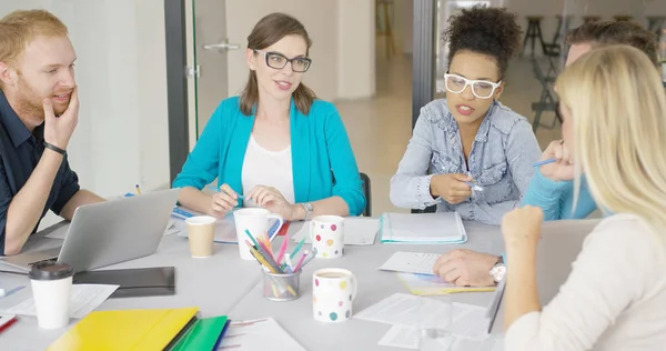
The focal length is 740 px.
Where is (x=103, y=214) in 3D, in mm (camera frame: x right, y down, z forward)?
(-549, 94, 1768)

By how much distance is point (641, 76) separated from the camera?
1179mm

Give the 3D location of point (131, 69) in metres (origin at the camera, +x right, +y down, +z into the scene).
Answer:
(-1.23, -0.65, 4.52)

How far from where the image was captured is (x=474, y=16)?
8.16ft

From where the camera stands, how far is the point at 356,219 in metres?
2.29

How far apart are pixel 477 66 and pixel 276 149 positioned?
776 millimetres

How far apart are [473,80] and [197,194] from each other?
99 cm

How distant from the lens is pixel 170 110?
381 centimetres

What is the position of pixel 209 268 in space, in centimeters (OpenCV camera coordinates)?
(-30, 23, 181)

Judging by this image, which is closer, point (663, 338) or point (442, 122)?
point (663, 338)

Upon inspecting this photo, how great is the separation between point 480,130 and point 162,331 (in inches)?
57.0

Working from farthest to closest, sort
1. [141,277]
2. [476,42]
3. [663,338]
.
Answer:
[476,42] > [141,277] > [663,338]

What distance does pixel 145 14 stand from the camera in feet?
14.5

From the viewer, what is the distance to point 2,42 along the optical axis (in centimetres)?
208

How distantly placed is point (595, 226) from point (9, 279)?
51.2 inches

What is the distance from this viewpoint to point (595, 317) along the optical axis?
1097 mm

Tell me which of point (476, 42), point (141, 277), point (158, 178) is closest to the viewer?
point (141, 277)

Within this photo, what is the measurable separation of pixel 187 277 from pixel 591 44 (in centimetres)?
131

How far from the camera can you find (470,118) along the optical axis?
240 cm

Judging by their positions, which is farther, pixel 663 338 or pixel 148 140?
pixel 148 140

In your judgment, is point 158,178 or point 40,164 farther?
point 158,178

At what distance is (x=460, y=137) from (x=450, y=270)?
0.92 metres

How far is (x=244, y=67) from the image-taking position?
15.7ft
